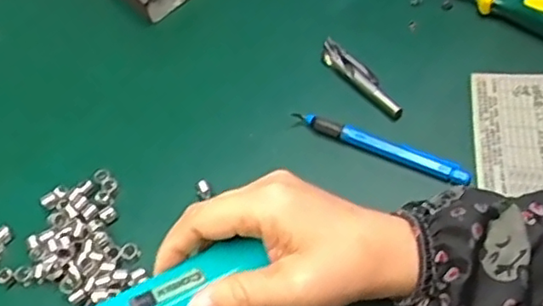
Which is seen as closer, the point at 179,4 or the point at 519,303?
the point at 519,303

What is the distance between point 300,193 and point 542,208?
0.125 m

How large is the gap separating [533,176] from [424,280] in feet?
0.475

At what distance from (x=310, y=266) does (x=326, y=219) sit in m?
0.025

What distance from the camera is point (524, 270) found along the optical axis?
11.73 inches

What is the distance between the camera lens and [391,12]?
502mm

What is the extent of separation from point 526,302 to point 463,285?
3.5cm

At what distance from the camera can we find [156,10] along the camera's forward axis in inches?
20.33

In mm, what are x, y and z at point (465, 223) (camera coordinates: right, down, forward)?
(93, 34, 300)

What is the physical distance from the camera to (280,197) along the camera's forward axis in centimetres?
29.7

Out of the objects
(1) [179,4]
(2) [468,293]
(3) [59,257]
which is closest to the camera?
(2) [468,293]

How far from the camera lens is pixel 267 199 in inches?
11.63

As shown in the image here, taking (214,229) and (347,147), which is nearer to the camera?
(214,229)

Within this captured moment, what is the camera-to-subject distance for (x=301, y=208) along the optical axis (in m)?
0.295

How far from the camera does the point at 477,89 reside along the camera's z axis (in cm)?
44.5

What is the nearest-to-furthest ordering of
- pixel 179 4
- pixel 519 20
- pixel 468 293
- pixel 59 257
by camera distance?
pixel 468 293 → pixel 59 257 → pixel 519 20 → pixel 179 4

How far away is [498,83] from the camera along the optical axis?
0.445 meters

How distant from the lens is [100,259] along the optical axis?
39.8 centimetres

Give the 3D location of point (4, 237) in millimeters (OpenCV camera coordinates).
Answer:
(-173, 55, 425)

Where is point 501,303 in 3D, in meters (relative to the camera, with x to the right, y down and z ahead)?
(0.110, 0.072, 0.297)

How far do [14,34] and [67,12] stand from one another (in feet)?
0.157

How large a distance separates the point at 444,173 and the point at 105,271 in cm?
22.1

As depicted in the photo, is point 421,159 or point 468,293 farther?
point 421,159
